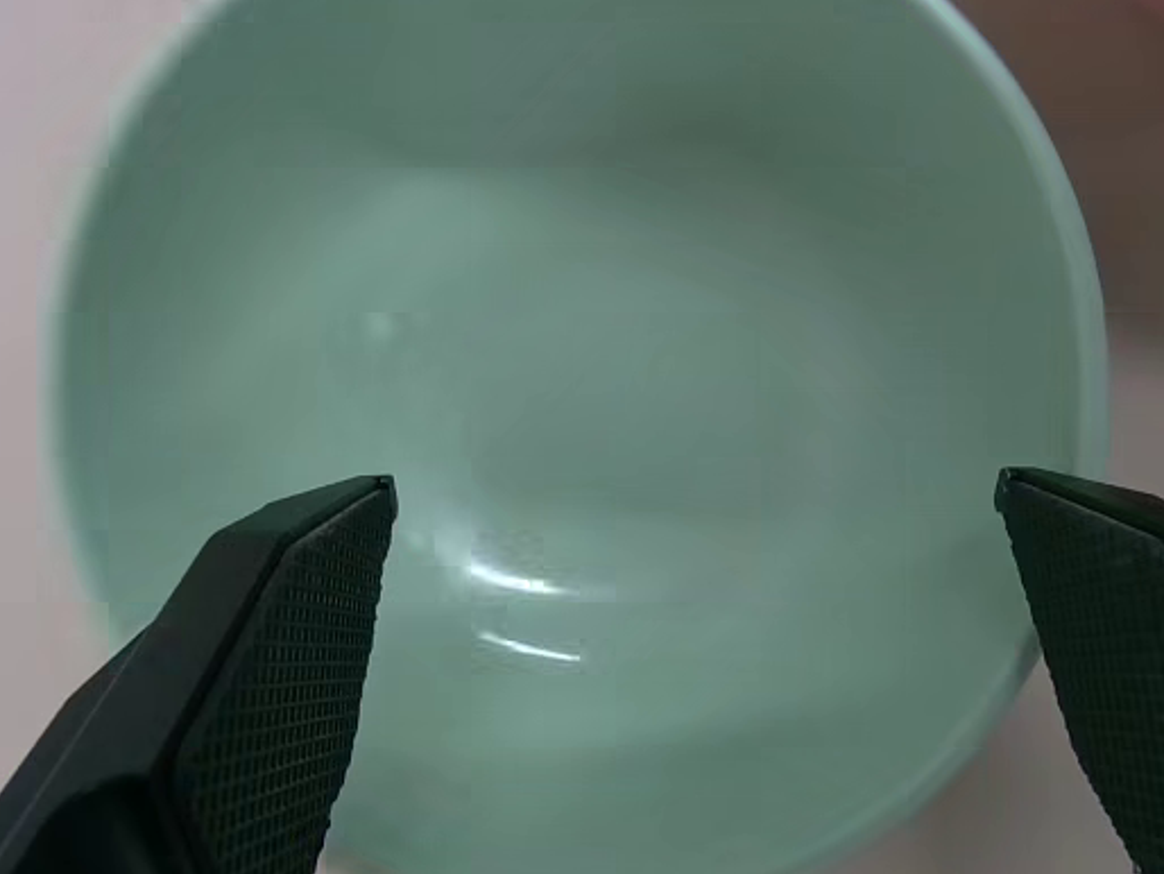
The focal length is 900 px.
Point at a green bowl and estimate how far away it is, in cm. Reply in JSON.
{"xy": [574, 399], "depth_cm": 16.0}
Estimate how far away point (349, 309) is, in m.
0.15
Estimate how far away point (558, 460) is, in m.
0.16
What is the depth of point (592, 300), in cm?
15.8
